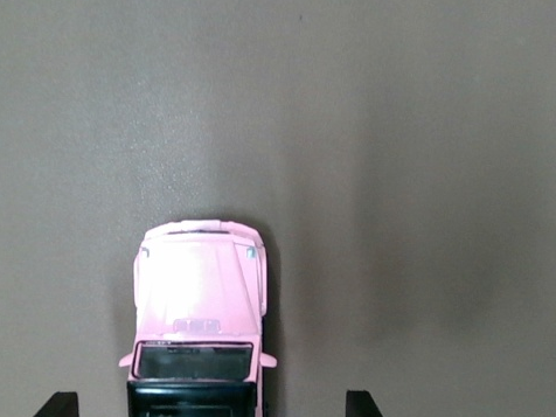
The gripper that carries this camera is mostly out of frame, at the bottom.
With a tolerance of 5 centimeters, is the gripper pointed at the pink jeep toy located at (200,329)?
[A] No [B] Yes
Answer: B
